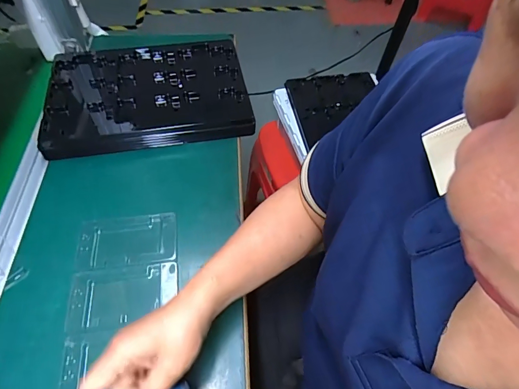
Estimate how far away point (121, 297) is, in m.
0.42
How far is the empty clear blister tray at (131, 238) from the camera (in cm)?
47.1
